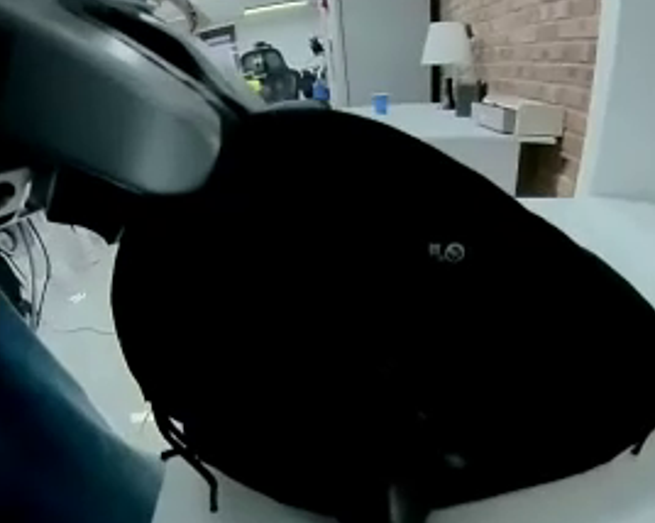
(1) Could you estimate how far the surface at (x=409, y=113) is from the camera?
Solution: 143.0 centimeters.
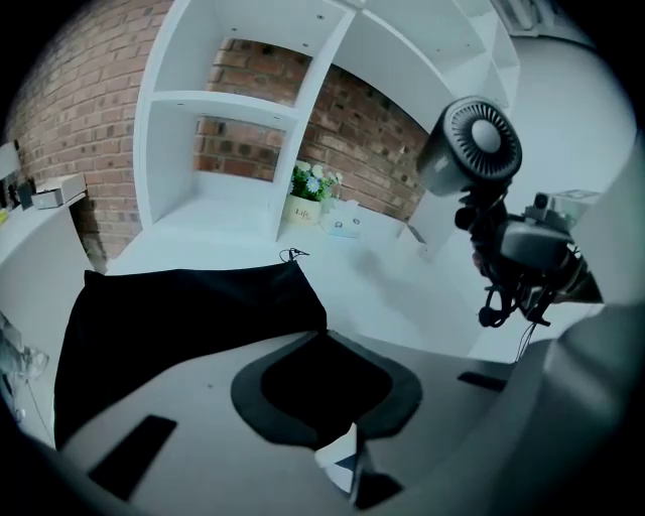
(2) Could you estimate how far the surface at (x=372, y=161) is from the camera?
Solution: 57.3 centimeters.
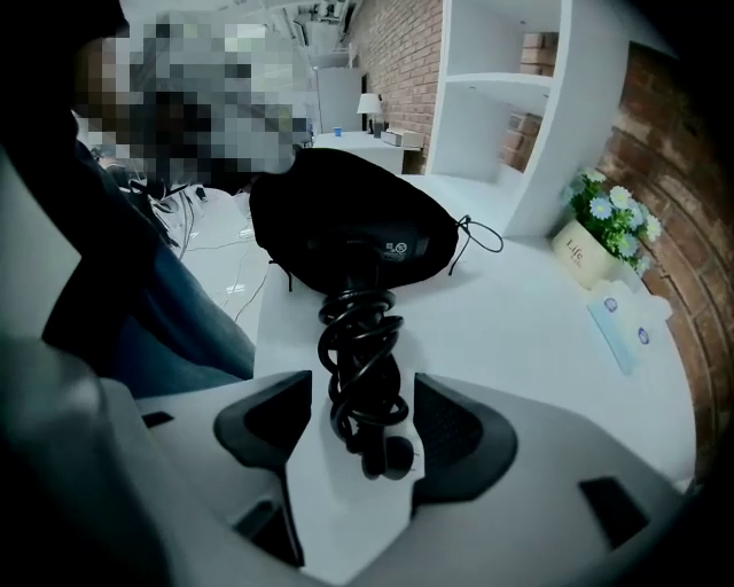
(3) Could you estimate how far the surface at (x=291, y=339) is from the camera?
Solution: 15.3 centimeters.
